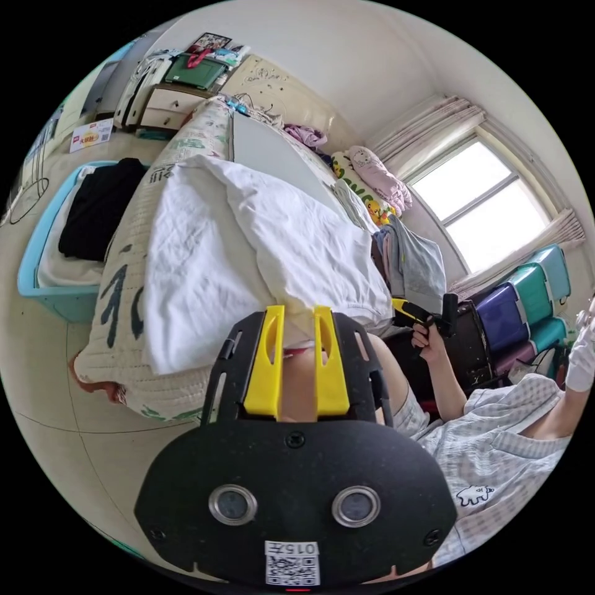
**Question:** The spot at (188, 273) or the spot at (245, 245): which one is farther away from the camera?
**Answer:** spot at (245, 245)

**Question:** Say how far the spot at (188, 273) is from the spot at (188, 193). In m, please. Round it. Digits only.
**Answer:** 0.16

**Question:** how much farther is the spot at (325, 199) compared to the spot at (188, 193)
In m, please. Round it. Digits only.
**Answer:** 0.44

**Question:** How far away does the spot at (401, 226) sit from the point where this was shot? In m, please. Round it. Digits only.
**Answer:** 0.65

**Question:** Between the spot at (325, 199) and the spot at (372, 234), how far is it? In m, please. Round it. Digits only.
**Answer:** 0.36

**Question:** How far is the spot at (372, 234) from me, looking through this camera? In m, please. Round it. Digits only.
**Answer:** 0.85

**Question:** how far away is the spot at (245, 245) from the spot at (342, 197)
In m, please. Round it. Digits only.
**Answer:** 0.92

